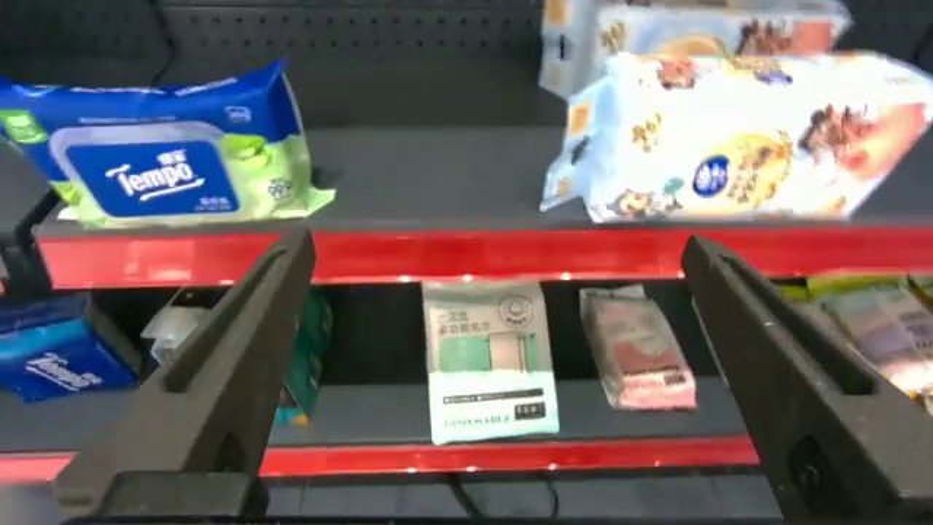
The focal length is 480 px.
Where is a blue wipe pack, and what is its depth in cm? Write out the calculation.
Location: (168, 146)
Opposite edges: (163, 88), (171, 225)
Span in pixels = √((171 − 163)² + (225 − 88)²) = 137 px
Actual span ≈ 9.5 cm
Distance = focal length × actual span ÷ span in pixels = 480 × 9.5 ÷ 137 = 33.3 cm
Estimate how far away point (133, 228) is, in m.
0.350
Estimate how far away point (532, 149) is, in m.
0.435
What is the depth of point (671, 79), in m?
0.307
